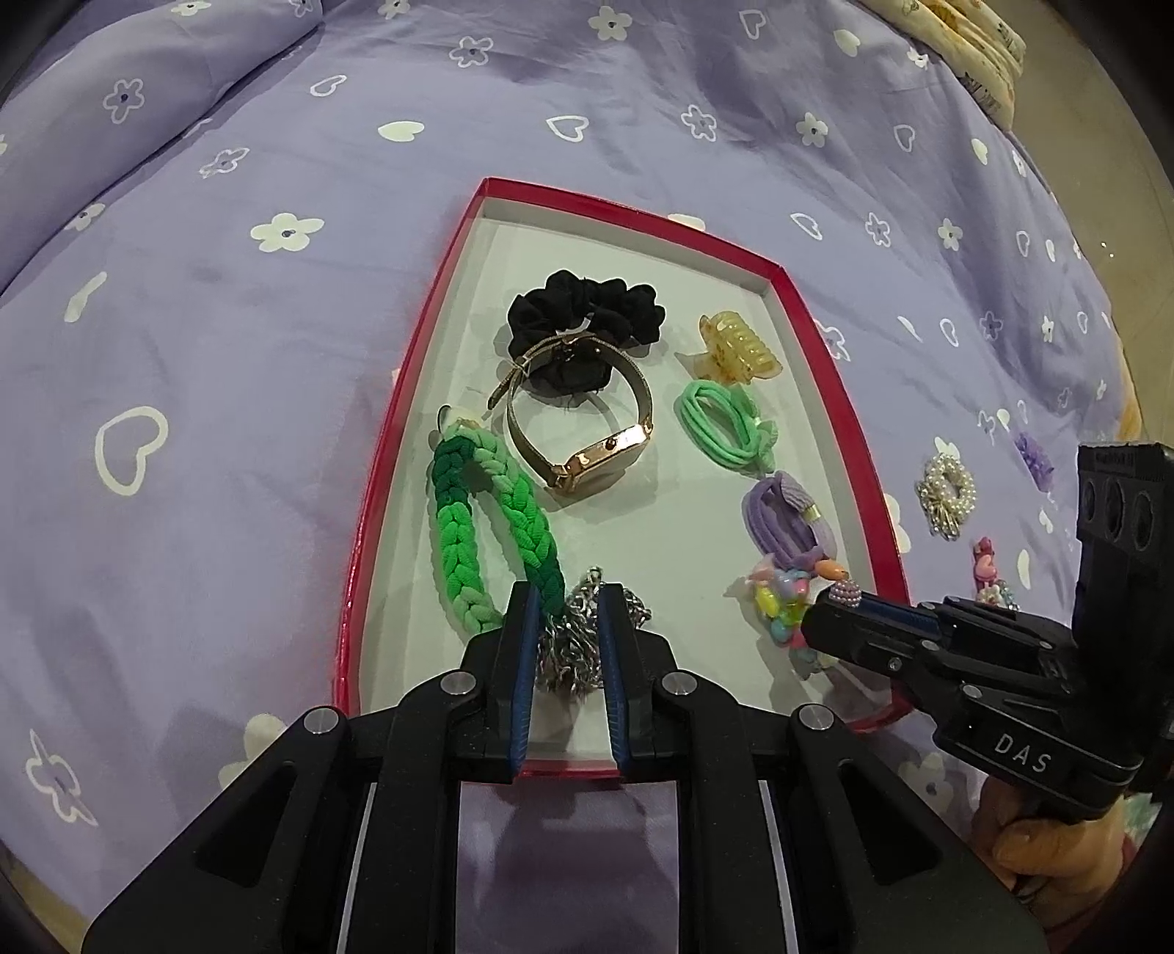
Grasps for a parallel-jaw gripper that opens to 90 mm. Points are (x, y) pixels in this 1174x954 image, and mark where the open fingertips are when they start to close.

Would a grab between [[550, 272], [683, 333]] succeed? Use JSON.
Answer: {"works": false, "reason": "slips"}

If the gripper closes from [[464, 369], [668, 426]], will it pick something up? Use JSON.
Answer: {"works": true}

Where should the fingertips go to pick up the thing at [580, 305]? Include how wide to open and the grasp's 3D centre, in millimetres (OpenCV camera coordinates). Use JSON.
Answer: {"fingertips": [[486, 321], [659, 433]], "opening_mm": 90, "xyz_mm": [2, -46, 187]}

